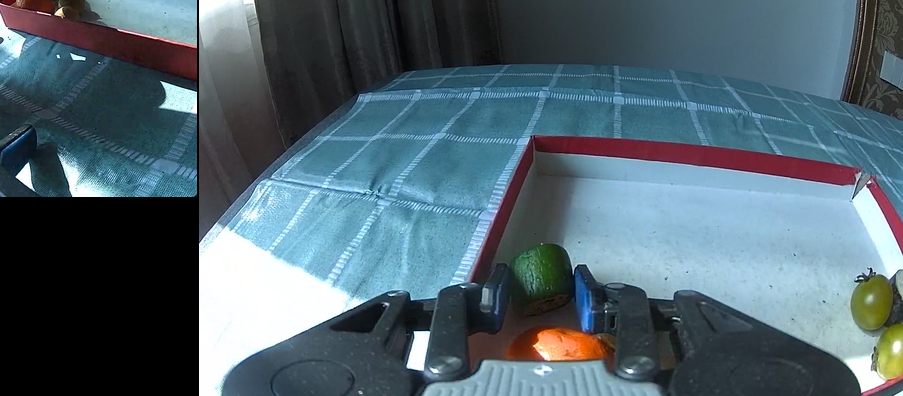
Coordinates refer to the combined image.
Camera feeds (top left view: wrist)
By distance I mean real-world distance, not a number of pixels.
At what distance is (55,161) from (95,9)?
0.644 ft

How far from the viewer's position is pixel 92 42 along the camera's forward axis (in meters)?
0.227

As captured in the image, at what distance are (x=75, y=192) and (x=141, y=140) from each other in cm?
5.2

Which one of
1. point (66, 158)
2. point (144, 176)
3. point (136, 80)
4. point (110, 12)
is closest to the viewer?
point (144, 176)

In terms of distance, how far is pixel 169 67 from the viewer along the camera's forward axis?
19.3cm

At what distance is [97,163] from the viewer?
0.150 metres

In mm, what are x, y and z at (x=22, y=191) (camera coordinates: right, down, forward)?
(-21, 25, 68)

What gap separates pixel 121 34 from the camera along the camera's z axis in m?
0.195

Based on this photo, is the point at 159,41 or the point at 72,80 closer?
the point at 159,41

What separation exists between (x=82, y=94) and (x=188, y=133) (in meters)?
0.082

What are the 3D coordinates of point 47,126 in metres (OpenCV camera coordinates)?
(-0.034, 0.019, 0.181)

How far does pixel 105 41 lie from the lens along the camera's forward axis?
8.46 inches

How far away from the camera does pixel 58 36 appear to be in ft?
0.825

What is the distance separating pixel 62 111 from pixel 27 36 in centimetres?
13.0

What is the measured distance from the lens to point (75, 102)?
0.196 metres

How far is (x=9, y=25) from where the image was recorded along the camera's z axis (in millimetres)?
298

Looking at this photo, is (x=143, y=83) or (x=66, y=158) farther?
(x=143, y=83)
